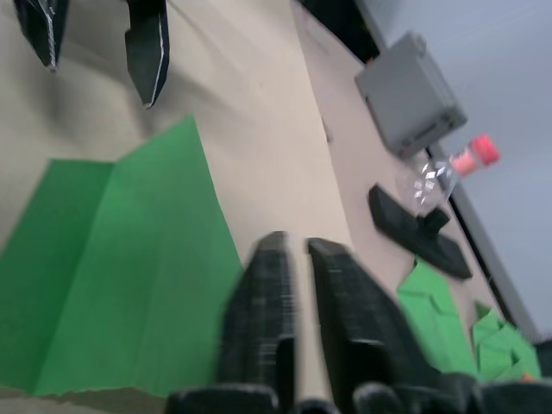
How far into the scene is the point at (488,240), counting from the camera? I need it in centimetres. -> 57.1
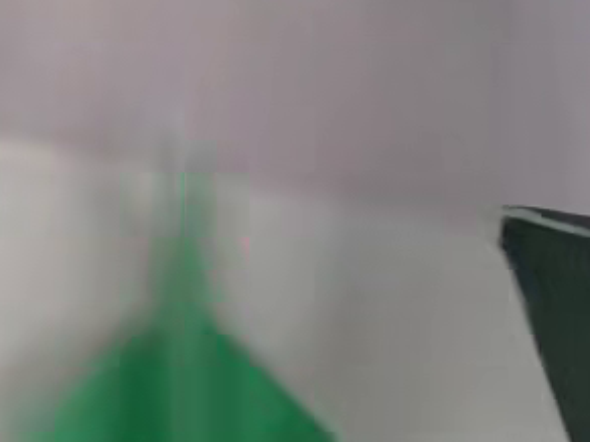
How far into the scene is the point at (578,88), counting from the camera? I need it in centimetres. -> 25.8
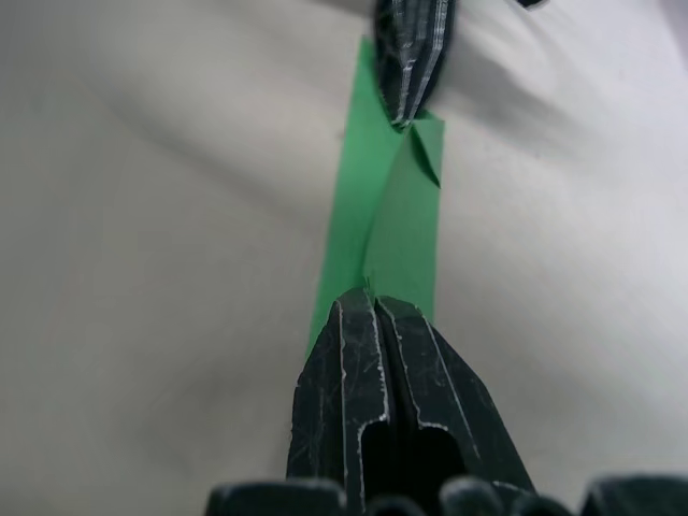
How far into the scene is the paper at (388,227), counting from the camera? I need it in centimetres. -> 12.6
